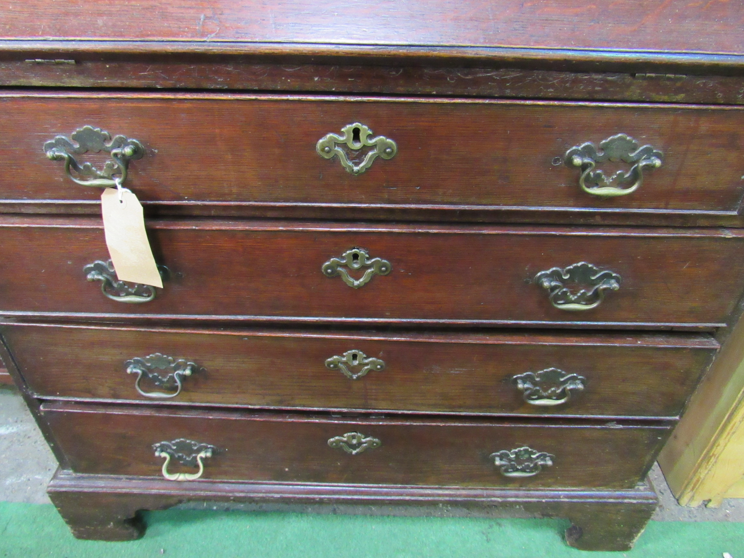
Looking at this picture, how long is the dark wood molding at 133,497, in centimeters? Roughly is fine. Looks like 90 cm.
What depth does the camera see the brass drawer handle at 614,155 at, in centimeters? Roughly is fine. 64 cm from the camera.
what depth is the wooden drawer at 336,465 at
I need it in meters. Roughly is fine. I'd say 0.90 m.
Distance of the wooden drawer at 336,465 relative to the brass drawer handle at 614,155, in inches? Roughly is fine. Looks like 22 in.
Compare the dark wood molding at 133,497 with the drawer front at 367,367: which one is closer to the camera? Should be the drawer front.
